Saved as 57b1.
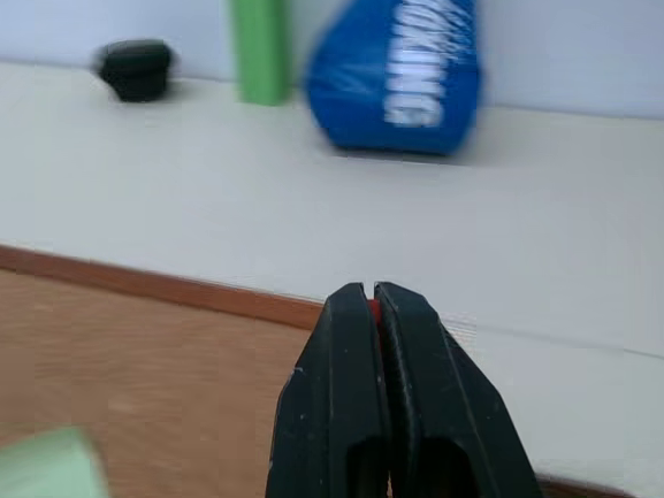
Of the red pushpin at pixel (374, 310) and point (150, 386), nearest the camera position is the red pushpin at pixel (374, 310).
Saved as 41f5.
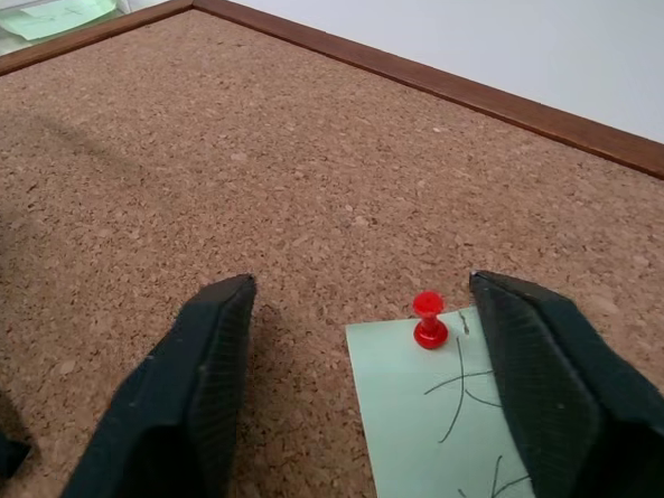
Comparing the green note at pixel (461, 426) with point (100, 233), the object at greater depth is point (100, 233).
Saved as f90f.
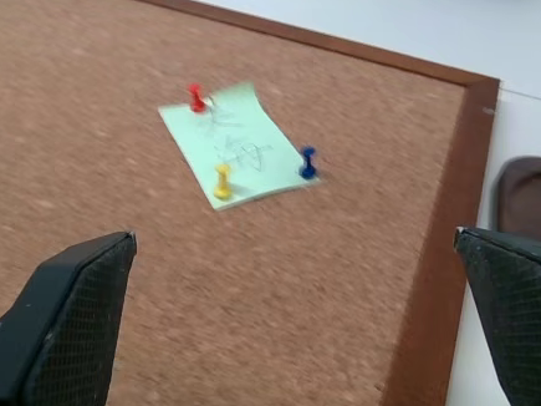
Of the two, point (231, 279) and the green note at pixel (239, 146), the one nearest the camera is point (231, 279).
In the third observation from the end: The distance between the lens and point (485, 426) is 6.1 cm.
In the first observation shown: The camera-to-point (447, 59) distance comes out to 36.9 cm.
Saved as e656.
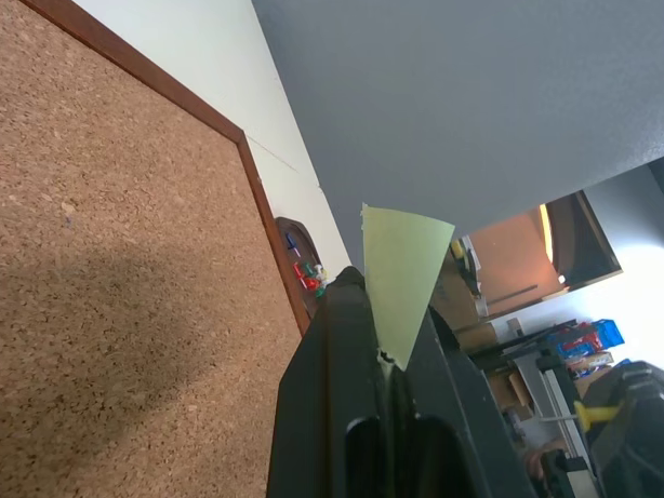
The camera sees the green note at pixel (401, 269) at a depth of 7.1 cm.
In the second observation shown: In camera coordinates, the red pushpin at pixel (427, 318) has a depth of 9.9 cm.
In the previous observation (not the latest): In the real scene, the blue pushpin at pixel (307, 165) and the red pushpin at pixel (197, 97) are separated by 7.3 cm, point to point.
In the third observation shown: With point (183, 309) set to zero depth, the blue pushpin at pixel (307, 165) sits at 5.4 cm.
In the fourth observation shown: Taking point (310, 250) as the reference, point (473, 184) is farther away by 36.4 cm.
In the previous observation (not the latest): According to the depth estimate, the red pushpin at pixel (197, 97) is 25.4 cm from the camera.
